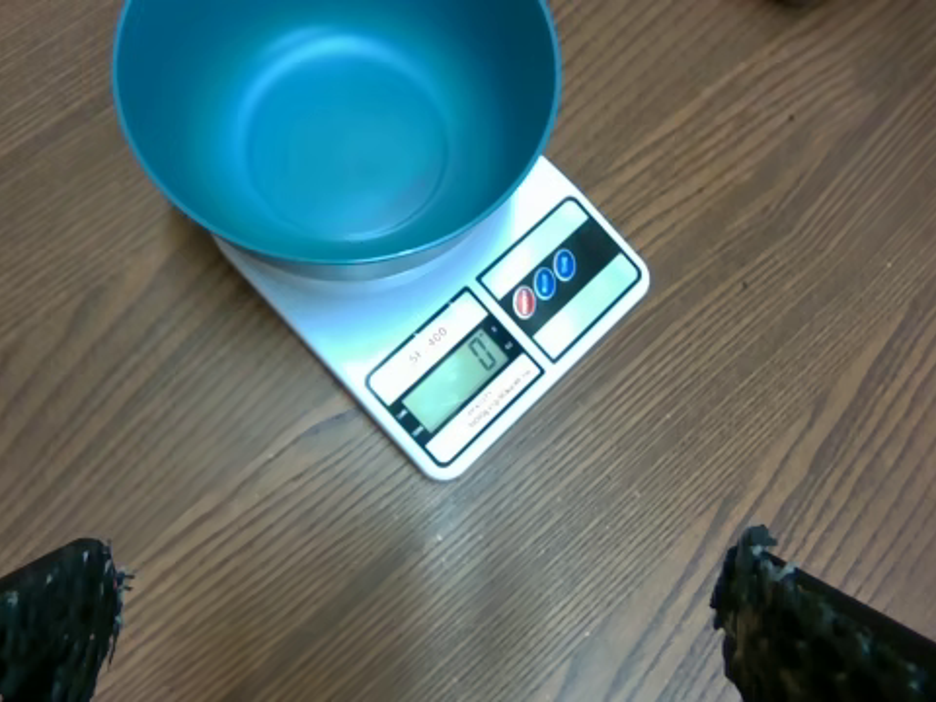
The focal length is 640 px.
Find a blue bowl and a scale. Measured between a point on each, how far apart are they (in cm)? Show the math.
Blue bowl: pixel (336, 119), depth ≈ 29.7 cm
Scale: pixel (449, 340), depth ≈ 29.7 cm
Gap across the image ≈ 11.6 cm
Depth gap = 29.7 - 29.7 = 0.0 cm
Straight-line distance = √(gap across the image² + depth gap²) = √(11.6² + 0.0²) = 11.6 cm
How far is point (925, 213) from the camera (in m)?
0.355
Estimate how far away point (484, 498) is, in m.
0.301
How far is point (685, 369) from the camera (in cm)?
32.3
